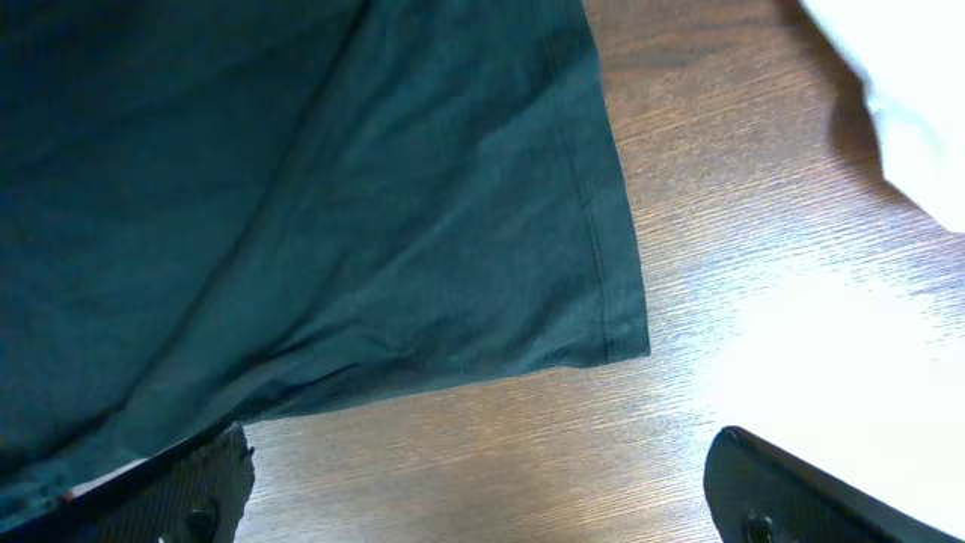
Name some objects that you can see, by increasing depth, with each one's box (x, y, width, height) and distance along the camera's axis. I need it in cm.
white cloth: [802, 0, 163, 232]; 20.6 cm
dark green cloth: [0, 0, 648, 526]; 28.4 cm

